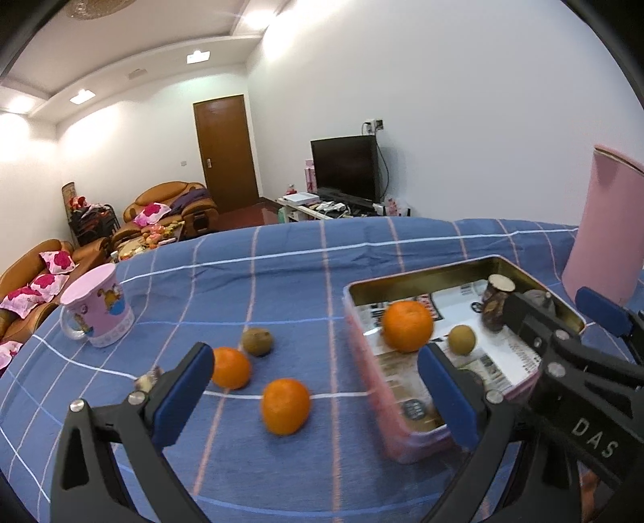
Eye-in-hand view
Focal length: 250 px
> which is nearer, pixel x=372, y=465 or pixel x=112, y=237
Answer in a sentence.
Pixel x=372, y=465 is closer to the camera.
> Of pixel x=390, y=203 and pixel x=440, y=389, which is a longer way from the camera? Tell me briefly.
Pixel x=390, y=203, by depth.
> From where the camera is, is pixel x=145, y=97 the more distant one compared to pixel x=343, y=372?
yes
